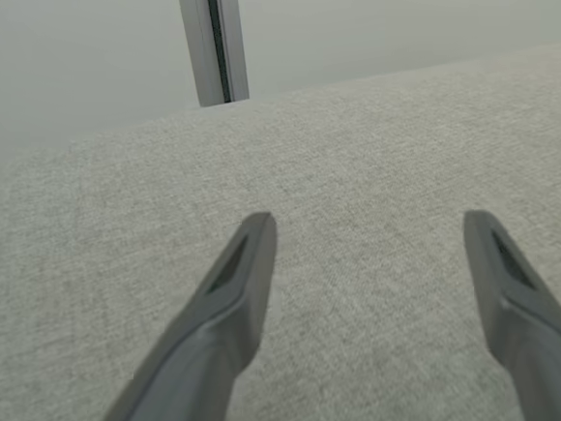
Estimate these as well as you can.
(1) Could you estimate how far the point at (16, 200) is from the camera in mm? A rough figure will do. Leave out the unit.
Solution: 208
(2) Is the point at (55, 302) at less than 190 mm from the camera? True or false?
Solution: True
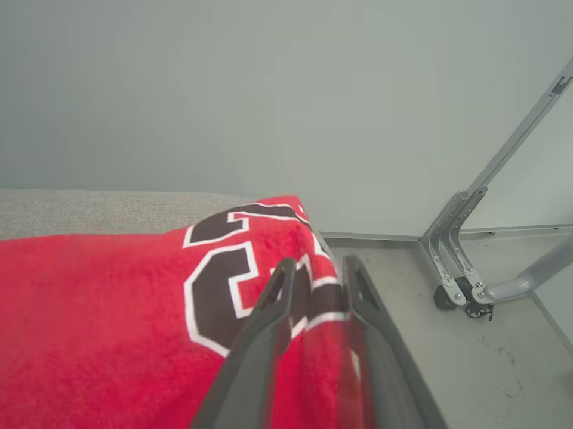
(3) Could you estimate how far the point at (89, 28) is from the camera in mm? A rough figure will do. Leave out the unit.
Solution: 391
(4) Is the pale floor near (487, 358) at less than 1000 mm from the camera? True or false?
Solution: True
